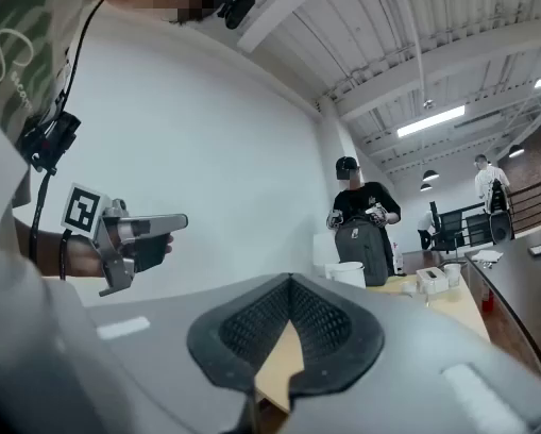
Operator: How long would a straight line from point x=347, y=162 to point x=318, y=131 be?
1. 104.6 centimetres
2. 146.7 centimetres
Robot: 1
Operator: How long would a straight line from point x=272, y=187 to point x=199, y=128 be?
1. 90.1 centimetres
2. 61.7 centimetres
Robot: 2
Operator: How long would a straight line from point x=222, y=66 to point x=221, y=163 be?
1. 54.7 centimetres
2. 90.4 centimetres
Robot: 2
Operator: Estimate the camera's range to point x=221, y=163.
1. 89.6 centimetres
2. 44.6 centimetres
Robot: 1
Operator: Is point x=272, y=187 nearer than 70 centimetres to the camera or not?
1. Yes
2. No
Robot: 2
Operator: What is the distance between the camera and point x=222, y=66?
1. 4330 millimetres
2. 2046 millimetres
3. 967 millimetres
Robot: 3
